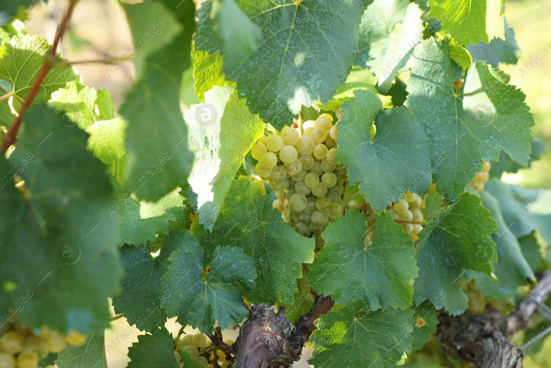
How far is the grape leaf at (465, 116) from where the picture was taken in cm?
=> 56.3 centimetres
Which lies at the greater depth: the point at (85, 181) or the point at (384, 268)?
=> the point at (384, 268)
please estimate depth for the bunch of green grapes at (304, 174)
Report lengths in cm.
=> 54.9 centimetres
Tell me how far into the scene the point at (453, 154) sits, measured from the camera. Report lengths in cm.
=> 54.8 centimetres
I'm wondering how far the bunch of green grapes at (304, 174) is from the grape leaf at (465, 116). Report lengths in cm.
=> 18.6 centimetres
